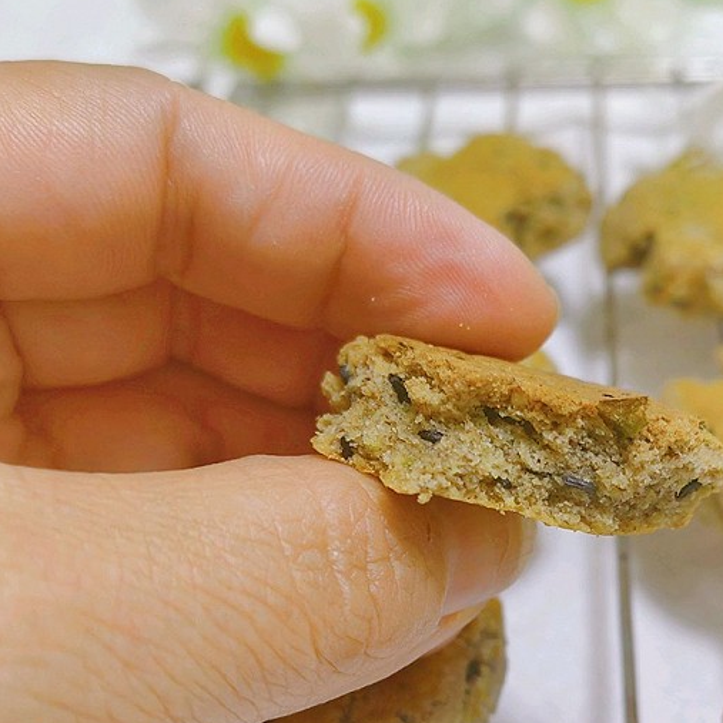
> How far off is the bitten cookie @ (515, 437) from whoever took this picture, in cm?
~19.2 centimeters
